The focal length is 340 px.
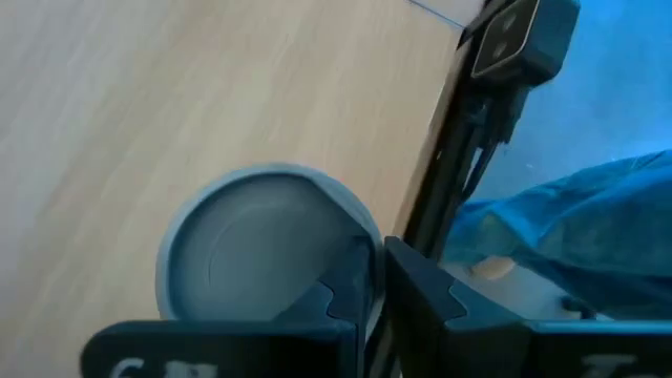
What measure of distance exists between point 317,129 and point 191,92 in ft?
0.19

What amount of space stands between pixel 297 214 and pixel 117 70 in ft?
0.37

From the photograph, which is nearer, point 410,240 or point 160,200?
point 160,200

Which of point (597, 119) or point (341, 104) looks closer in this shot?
point (341, 104)

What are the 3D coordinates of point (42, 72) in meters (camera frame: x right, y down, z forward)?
(-0.125, -0.050, 0.142)

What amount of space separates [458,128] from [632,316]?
1.743ft

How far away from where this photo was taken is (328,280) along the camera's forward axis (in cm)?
7.4

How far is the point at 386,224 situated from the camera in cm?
16.8

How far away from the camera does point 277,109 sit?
0.524 feet

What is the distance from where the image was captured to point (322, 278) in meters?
0.07

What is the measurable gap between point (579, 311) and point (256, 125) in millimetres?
1280

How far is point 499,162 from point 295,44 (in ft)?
3.73

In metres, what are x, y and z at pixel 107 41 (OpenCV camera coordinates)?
(-0.101, -0.066, 0.147)

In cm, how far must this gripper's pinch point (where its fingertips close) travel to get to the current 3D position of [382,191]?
6.2

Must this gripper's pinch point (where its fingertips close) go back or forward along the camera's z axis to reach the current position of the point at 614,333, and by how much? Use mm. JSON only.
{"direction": "back", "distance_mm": 75}

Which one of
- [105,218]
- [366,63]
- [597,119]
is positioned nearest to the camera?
[105,218]

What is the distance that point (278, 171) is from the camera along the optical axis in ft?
0.34

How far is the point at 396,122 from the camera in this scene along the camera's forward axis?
6.72 inches

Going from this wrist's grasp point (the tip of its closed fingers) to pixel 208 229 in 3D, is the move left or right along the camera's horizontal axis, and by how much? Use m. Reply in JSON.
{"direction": "left", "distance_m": 0.048}

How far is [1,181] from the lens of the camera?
0.450 feet

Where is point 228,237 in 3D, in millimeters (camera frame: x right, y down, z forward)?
(-32, 13, 100)

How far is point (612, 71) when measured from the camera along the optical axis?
127.3 centimetres

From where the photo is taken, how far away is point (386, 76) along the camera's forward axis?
17.1 centimetres

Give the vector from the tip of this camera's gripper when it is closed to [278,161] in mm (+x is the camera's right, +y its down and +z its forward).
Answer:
(-38, -34, 49)

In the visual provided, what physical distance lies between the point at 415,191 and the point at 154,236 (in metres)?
0.15

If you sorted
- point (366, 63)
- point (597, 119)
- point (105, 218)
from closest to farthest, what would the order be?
point (105, 218) → point (366, 63) → point (597, 119)
